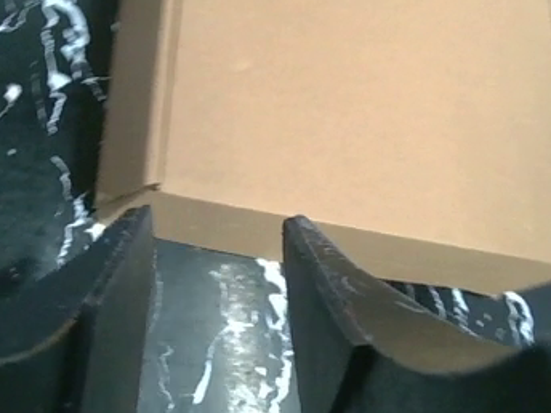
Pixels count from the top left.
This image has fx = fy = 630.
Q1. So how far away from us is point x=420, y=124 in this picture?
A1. 0.301 m

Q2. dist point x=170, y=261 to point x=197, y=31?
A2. 0.107 m

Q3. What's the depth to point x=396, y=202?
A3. 0.284 m

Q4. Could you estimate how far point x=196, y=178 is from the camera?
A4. 0.231 m

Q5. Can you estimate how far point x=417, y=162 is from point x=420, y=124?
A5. 0.020 m

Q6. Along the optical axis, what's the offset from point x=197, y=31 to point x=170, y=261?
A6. 0.049 m

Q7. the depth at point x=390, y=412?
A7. 0.068 m

